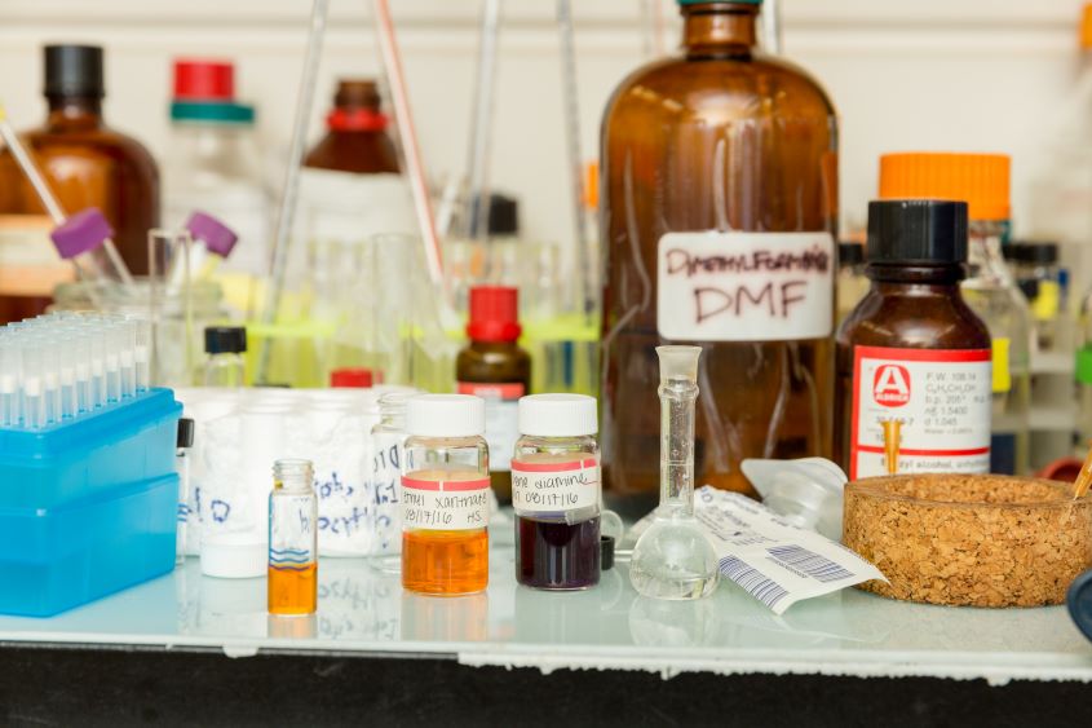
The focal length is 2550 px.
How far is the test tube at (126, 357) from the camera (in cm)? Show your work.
Edges: (125, 318), (132, 395)
Actual span ≈ 2.5 cm
Span in pixels = √((132 − 125)² + (395 − 318)²) = 77 px
Depth = focal length × actual span ÷ span in pixels = 2550 × 2.5 ÷ 77 = 82.8 cm
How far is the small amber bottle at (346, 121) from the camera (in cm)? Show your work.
Edges: (302, 162), (399, 162)
Actual span ≈ 4.2 cm
Span in pixels = 399 − 302 = 97 px
Depth = focal length × actual span ÷ span in pixels = 2550 × 4.2 ÷ 97 = 110.4 cm
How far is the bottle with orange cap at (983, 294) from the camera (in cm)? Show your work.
Edges: (950, 152), (993, 472)
Actual span ≈ 12.0 cm
Span in pixels = √((993 − 950)² + (472 − 152)²) = 323 px
Depth = focal length × actual span ÷ span in pixels = 2550 × 12.0 ÷ 323 = 94.7 cm
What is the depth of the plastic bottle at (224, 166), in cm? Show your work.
Edges: (227, 60), (227, 271)
Actual span ≈ 9.7 cm
Span in pixels = 271 − 60 = 211 px
Depth = focal length × actual span ÷ span in pixels = 2550 × 9.7 ÷ 211 = 117.2 cm
